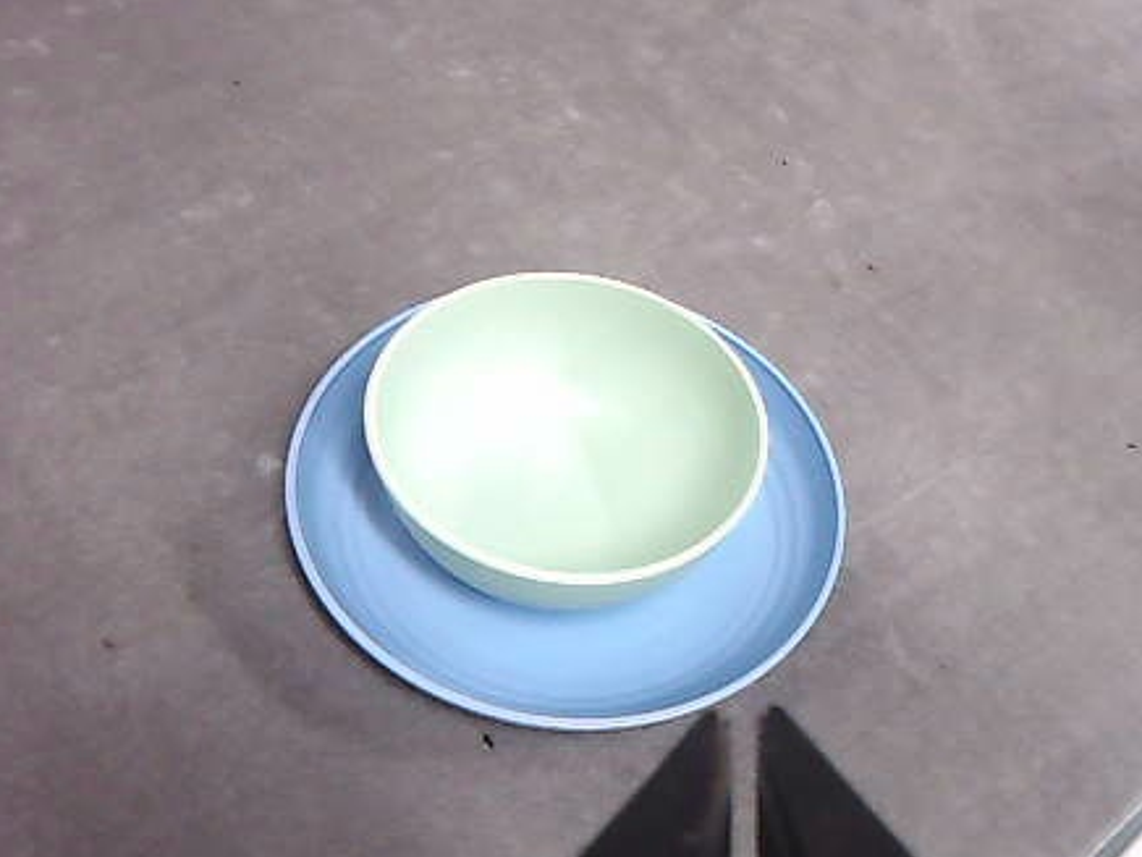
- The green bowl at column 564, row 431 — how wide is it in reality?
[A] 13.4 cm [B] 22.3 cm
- [A] 13.4 cm
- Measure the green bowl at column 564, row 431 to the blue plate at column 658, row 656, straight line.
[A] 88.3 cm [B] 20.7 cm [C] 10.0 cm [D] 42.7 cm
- [C] 10.0 cm
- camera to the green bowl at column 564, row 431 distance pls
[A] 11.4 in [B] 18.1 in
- [B] 18.1 in
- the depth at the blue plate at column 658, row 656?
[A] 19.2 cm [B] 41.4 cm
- [B] 41.4 cm
